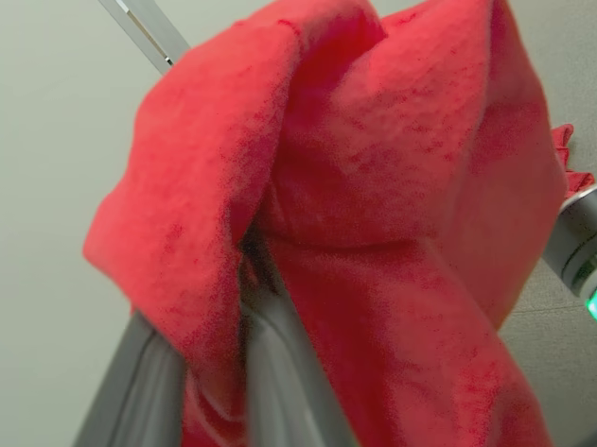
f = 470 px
camera-to-point x=59, y=250 distance	49.5 cm
range to point x=77, y=380	48.6 cm
further back: point x=85, y=79 or point x=21, y=286	Point x=85, y=79
measured depth of point x=588, y=25	81.8 cm
camera-to-point x=565, y=379 distance	52.5 cm
point x=21, y=286 to point x=588, y=25 straight line	93.5 cm
lens-to-point x=590, y=170 distance	58.7 cm
